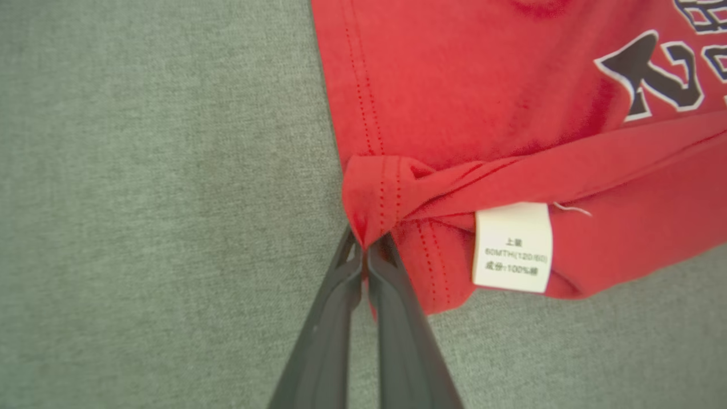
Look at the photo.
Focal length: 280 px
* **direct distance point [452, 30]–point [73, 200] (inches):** 6.4
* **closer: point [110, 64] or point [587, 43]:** point [110, 64]
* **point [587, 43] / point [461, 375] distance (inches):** 6.2
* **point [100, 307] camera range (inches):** 3.6
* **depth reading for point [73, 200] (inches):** 3.7
